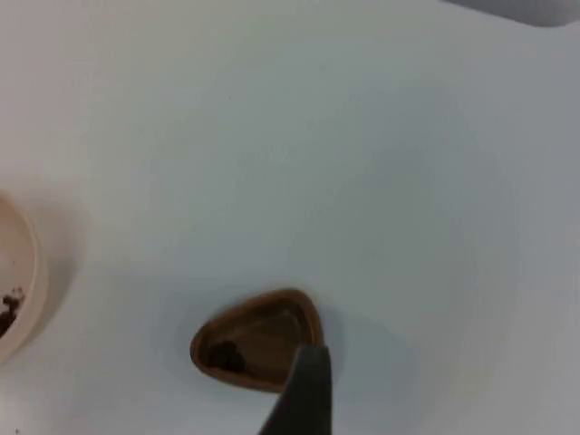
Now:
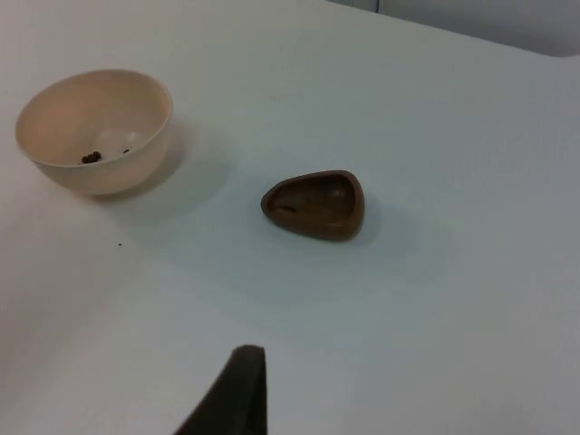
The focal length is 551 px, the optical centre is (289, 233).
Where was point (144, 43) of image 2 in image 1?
out of view
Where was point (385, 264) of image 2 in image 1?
[356, 417]
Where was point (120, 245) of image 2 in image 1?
[17, 430]
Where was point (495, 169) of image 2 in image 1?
[475, 241]
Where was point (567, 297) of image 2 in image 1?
out of view
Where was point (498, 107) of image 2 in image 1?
[474, 129]
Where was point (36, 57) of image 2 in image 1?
out of view
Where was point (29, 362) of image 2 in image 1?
out of view
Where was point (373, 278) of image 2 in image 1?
out of view
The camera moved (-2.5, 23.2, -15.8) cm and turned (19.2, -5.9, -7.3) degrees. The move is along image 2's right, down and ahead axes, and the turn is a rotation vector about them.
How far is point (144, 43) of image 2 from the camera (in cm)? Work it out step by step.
Same point in image 1: out of view, so can't triangulate
Depth: about 72.7 cm
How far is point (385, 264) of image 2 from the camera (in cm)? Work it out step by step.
Same point in image 1: (356, 417)
Lens distortion: small
With the camera's turn undone = (356, 417) rotated by (-19.2, 5.9, 7.3) degrees = (392, 678)
Parallax in y = 678 - 264 = 414 px
Pixels from centre = 678 - 233 = 445 px
Depth = (focal length * move down - pixels from centre * move ahead) / parallax = (551 * 23.2 - 445 * (-15.8)) / 414 = (12783.2 - (-7031)) / 414 = 19814.2 / 414 = 47.9 cm
